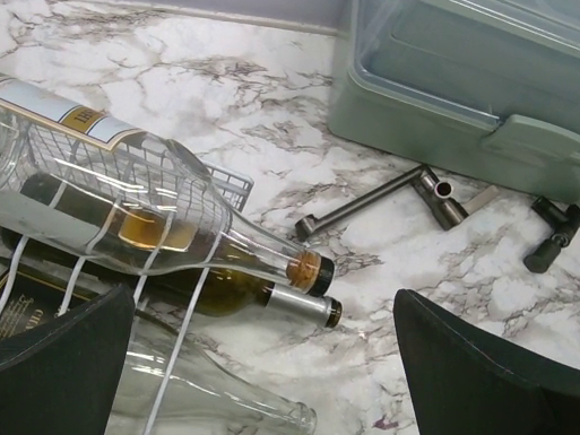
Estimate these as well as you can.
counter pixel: (x=256, y=104)
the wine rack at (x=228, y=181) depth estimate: 0.33m
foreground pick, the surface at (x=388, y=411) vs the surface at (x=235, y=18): the surface at (x=388, y=411)
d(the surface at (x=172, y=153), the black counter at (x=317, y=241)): can't see any black counter
